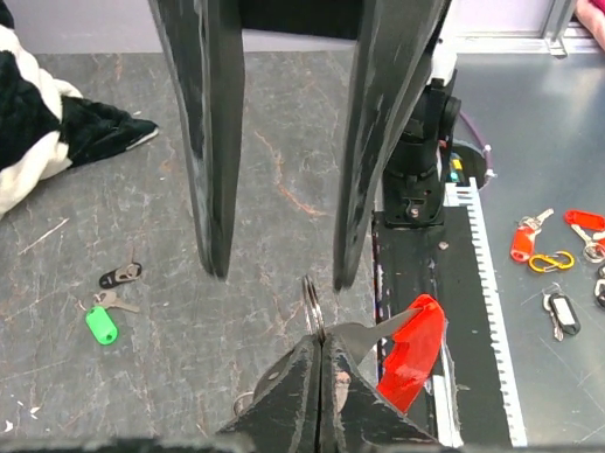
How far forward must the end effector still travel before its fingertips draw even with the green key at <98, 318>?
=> 227mm in the pointing direction.
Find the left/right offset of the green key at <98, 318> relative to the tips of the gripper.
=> It's 237mm to the left.
